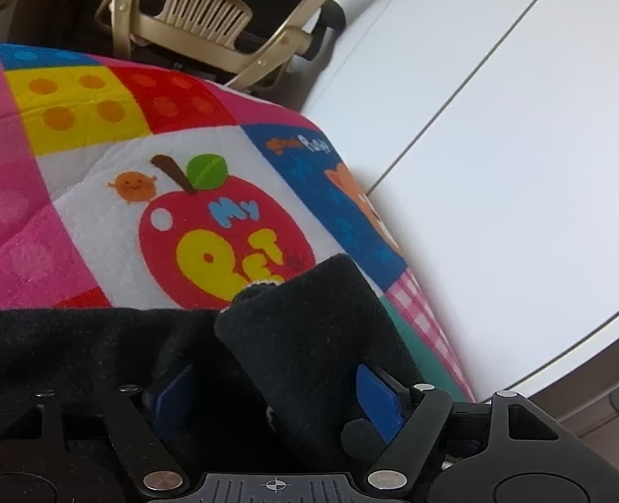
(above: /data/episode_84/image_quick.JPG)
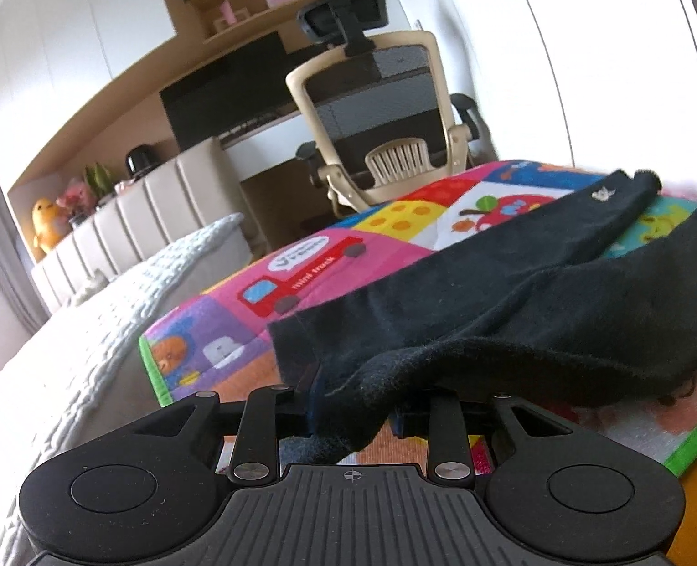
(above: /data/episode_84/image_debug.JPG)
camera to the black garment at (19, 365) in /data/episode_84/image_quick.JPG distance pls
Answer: ~11.2cm
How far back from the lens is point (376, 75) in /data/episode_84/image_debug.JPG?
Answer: ~88.4cm
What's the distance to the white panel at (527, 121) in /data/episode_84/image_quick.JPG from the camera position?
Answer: ~39.3cm
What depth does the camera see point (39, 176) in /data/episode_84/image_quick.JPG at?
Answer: ~18.1cm
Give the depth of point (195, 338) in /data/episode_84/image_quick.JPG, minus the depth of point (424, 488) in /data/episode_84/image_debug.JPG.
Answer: 9.3cm
